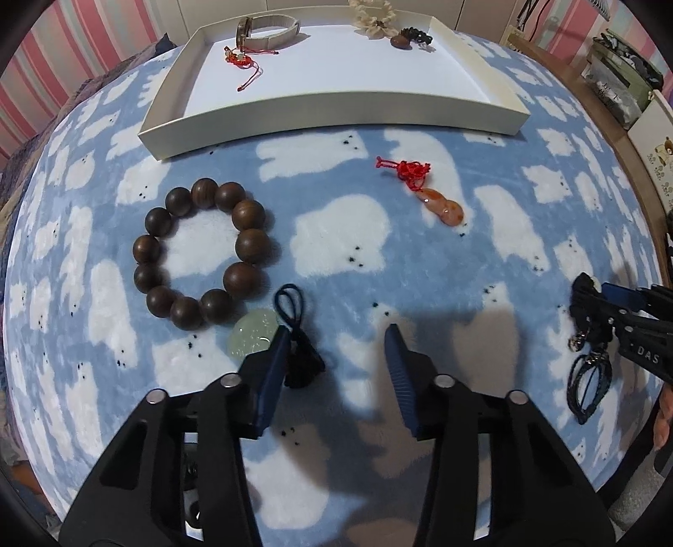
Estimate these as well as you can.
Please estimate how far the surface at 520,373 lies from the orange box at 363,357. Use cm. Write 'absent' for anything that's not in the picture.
absent
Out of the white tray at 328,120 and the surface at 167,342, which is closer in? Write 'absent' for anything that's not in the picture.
surface at 167,342
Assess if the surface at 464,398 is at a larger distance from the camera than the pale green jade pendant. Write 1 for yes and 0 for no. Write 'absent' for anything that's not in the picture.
0
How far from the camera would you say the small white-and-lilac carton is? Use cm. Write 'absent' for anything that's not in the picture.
absent
